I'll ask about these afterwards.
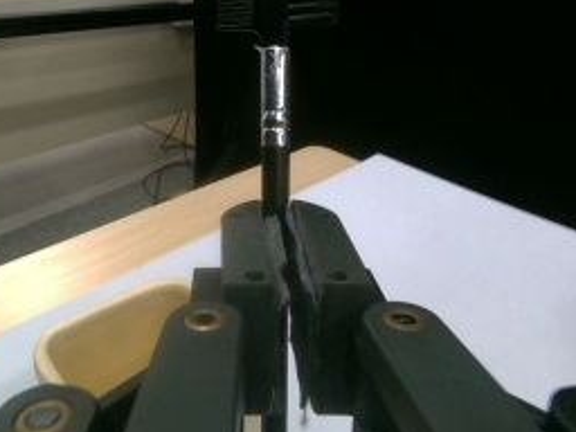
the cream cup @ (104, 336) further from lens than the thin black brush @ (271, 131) yes
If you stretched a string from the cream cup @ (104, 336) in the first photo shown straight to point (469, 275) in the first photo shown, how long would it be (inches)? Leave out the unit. 14.0
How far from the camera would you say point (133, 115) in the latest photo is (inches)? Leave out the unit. 67.2
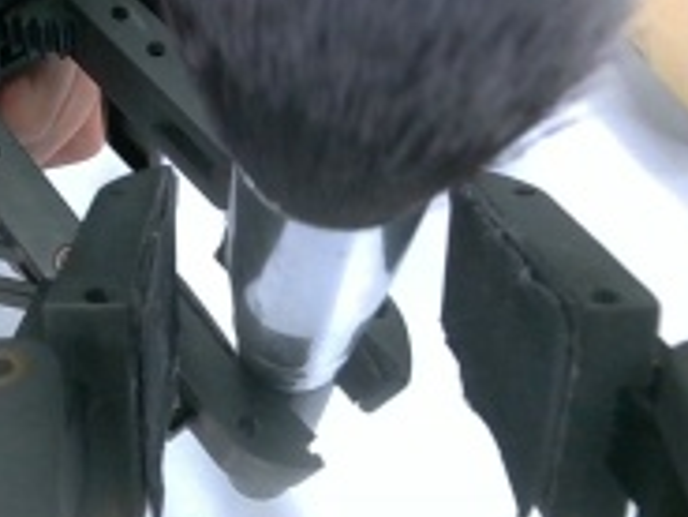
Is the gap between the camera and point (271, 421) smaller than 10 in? yes
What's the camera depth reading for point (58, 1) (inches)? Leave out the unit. 5.8
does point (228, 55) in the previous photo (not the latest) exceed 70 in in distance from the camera no
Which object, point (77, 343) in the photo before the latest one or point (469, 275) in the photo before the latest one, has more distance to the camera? point (469, 275) in the photo before the latest one
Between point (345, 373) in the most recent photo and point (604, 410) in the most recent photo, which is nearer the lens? point (604, 410) in the most recent photo
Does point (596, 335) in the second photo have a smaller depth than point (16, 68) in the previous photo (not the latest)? yes
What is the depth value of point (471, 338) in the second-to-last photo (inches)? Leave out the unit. 15.6
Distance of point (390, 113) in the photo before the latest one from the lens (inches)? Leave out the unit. 45.3
